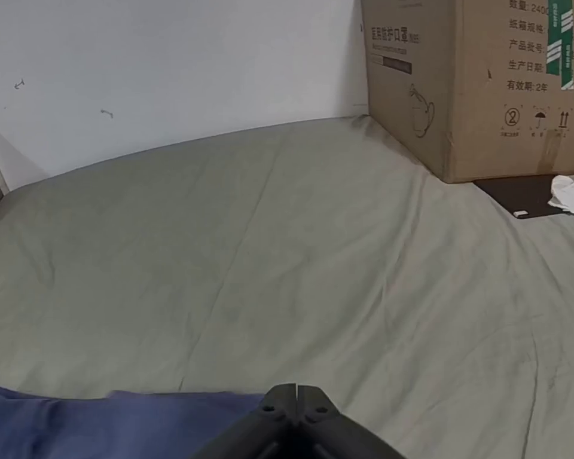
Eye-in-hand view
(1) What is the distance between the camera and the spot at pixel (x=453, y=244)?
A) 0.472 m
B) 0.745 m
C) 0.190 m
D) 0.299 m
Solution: A)
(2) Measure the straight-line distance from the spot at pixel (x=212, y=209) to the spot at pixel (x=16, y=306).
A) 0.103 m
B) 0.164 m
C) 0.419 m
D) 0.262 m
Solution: C)
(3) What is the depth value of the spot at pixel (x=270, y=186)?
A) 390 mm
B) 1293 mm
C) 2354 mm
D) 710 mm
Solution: D)
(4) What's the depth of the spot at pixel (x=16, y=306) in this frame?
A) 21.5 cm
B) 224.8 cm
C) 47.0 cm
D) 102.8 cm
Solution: C)
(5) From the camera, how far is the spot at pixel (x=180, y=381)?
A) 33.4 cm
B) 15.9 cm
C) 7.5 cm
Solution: A)
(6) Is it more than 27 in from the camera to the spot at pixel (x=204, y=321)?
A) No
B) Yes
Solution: A)
